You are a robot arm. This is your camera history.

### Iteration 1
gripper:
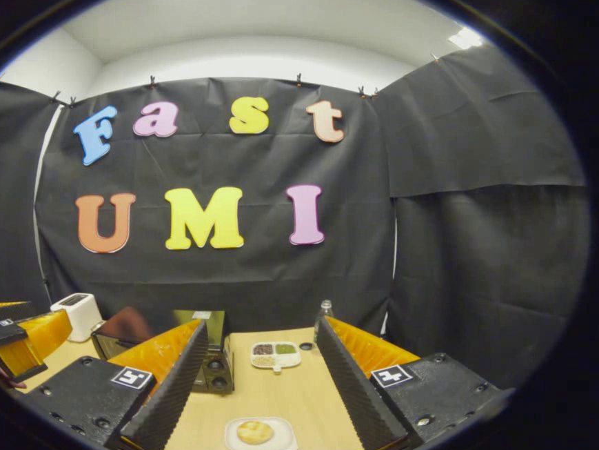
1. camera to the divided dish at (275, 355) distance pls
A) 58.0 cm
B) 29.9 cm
A

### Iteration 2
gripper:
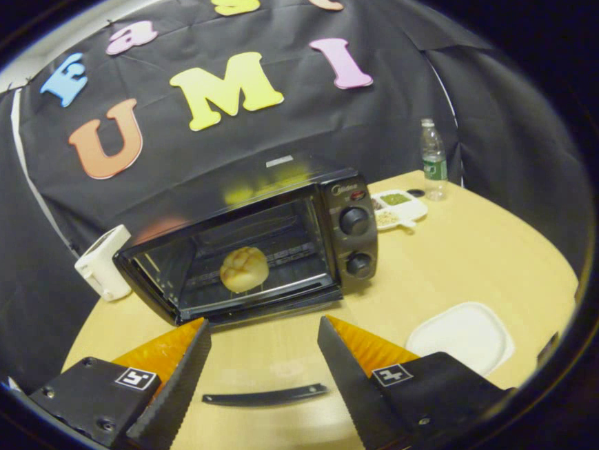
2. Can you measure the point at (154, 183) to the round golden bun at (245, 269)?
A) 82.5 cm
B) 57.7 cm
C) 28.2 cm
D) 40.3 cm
B
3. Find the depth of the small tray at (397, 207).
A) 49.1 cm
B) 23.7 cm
A
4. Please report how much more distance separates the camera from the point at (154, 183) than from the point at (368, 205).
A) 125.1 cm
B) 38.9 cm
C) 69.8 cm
B
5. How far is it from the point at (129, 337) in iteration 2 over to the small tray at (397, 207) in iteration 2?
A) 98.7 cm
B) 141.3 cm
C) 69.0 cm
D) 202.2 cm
C
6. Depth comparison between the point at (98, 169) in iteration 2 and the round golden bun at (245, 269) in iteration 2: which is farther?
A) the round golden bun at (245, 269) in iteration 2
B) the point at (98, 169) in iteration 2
B
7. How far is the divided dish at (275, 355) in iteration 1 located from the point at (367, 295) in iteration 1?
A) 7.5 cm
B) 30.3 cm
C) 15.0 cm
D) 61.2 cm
D
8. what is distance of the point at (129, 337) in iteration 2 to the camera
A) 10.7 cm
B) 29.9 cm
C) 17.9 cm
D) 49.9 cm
B
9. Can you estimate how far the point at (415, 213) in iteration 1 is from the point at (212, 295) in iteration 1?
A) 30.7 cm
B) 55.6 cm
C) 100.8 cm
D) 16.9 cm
C
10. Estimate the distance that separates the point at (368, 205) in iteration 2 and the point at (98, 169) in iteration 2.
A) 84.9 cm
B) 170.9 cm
A
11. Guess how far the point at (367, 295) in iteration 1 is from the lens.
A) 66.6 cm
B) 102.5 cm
B
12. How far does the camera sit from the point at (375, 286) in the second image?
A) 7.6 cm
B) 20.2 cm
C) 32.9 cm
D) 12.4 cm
C
